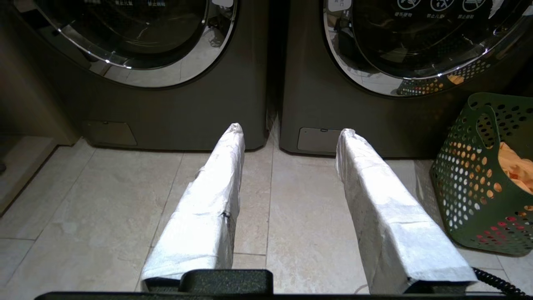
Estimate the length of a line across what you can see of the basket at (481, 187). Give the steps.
Actual span ~ 45.1 cm
Endpoints: (481, 93), (481, 249)
Span in pixels = 249 - 93 = 156 px
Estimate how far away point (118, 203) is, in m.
0.861
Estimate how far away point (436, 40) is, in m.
0.678
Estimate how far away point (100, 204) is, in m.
0.857
